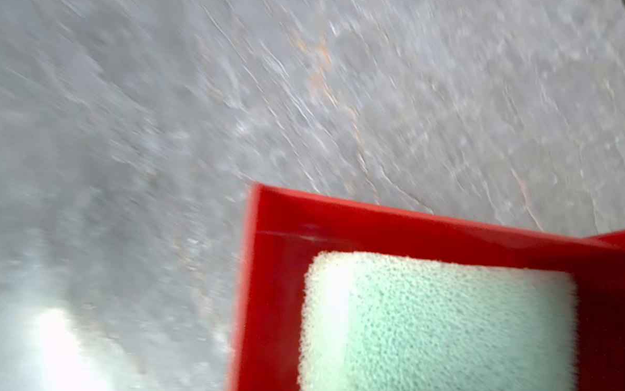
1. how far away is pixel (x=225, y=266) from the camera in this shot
0.234 m
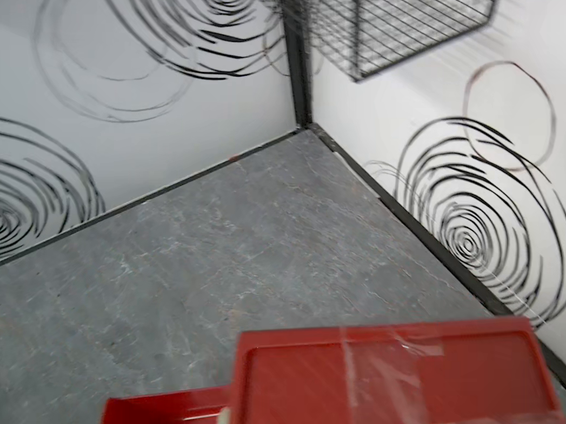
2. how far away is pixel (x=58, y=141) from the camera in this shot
0.643 m
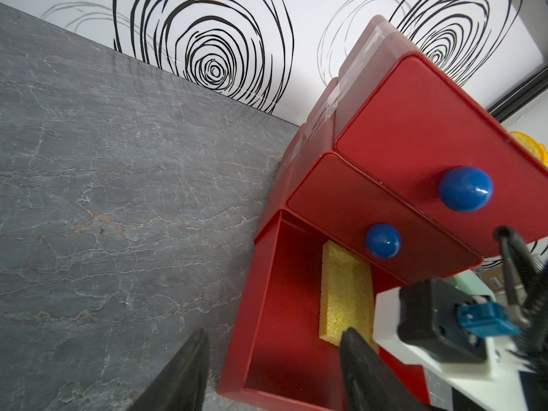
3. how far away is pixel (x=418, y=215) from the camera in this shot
0.201 m
